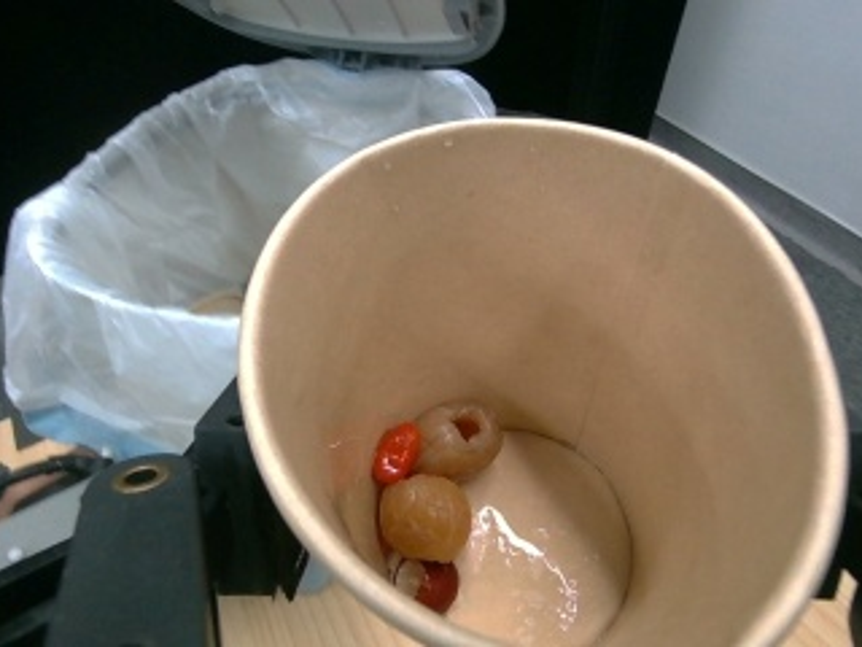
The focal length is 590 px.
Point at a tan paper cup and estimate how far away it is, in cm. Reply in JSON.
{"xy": [518, 265], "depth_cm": 12.3}
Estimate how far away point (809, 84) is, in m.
1.337
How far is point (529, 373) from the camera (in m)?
0.153
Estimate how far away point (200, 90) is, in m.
0.336
